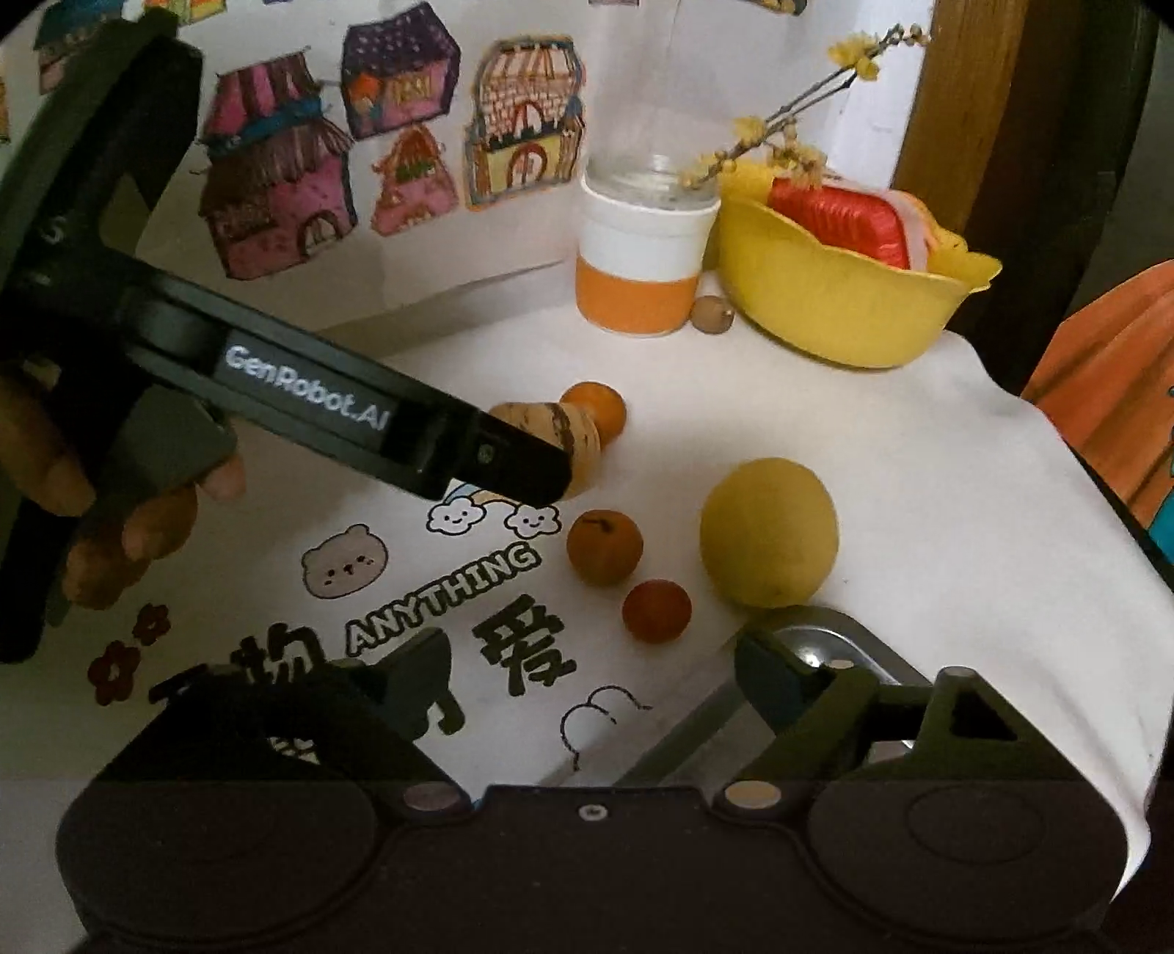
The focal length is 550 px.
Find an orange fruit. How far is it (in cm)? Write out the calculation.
Position in the image: (605, 544)
Opposite edges: (566, 548), (643, 548)
Apparent size = 643 - 566 = 77 px
Physical size ≈ 2.9 cm
Depth = focal length · physical size / apparent size = 550 · 2.9 / 77 = 20.7 cm
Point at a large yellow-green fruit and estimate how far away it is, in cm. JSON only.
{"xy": [768, 521], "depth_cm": 18.8}
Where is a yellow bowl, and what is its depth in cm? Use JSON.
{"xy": [841, 306], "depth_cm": 27.8}
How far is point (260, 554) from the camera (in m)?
0.209
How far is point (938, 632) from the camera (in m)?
0.212
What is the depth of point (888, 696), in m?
0.082
